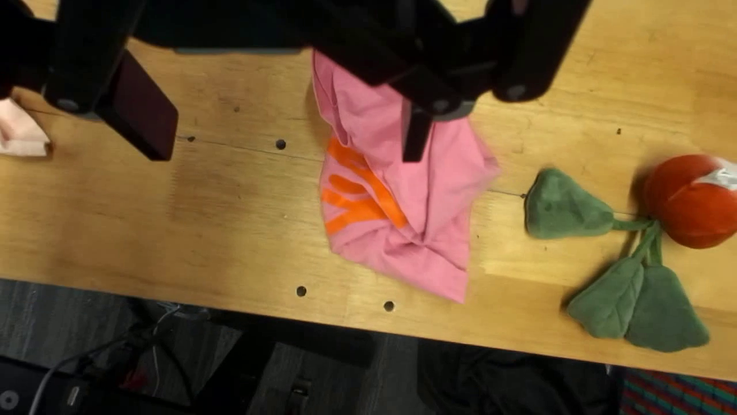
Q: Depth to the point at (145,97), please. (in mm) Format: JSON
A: {"value_mm": 138}
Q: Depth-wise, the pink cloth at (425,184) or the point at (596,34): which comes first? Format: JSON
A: {"value": "pink cloth at (425,184)"}
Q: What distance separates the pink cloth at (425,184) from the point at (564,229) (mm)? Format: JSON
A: {"value_mm": 150}
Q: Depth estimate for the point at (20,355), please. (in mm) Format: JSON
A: {"value_mm": 1200}
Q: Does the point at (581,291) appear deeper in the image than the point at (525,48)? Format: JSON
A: {"value": true}
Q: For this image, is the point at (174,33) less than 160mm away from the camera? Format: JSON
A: {"value": true}
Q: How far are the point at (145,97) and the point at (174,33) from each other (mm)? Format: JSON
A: {"value_mm": 57}
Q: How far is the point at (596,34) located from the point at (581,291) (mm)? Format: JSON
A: {"value_mm": 247}
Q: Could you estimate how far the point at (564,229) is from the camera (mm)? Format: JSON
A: {"value_mm": 383}
